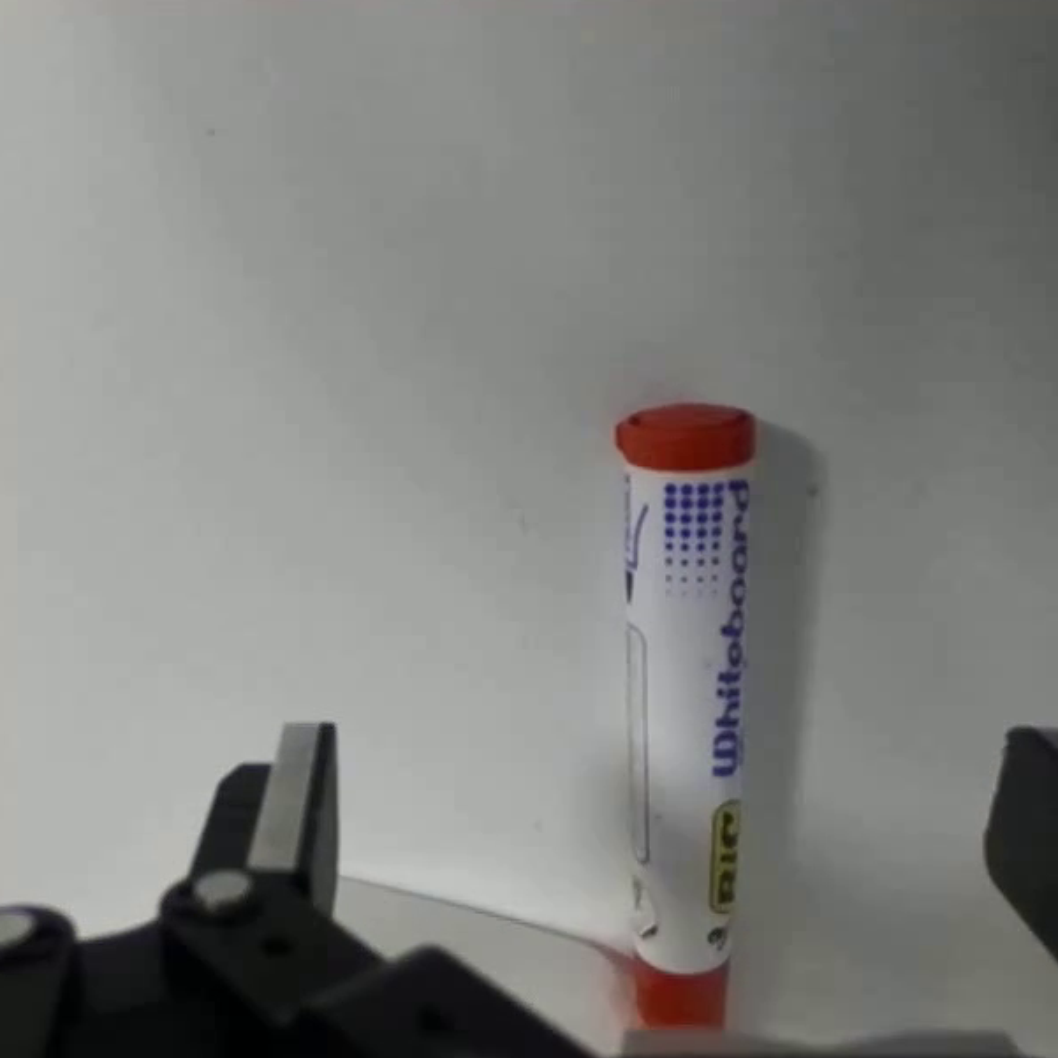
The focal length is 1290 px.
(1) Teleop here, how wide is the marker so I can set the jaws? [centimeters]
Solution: The breadth of the marker is about 1.9 cm.
